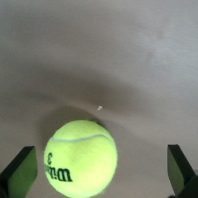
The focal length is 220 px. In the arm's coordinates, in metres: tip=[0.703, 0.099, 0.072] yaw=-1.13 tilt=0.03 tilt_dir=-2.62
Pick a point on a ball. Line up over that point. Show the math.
Ball: at (81, 159)
Where the gripper would land: (104, 130)
Gap right in the picture ≈ -0.018 m
Gap up in the picture ≈ -0.015 m
Picture right, in the arm's axes = (cos(yaw), sin(yaw)) = (cos(-1.13), sin(-1.13)) = (0.427, -0.904)
Picture up, in the arm's axes = (-sin(yaw), cos(yaw)) = (0.904, 0.427)
Move = gap right × picture right + gap up × picture up = -0.018 × (0.427, -0.904) + (-0.015) × (0.904, 0.427) = (-0.021, 0.010) m
Target = tip + move = (0.703, 0.099) + (-0.021, 0.010) = (0.682, 0.109) m
Distance to move = √((-0.021)² + 0.010²) = 0.023 m
Lined up already (within 0.02 m)? 0.023 ≥ 0.02, so no
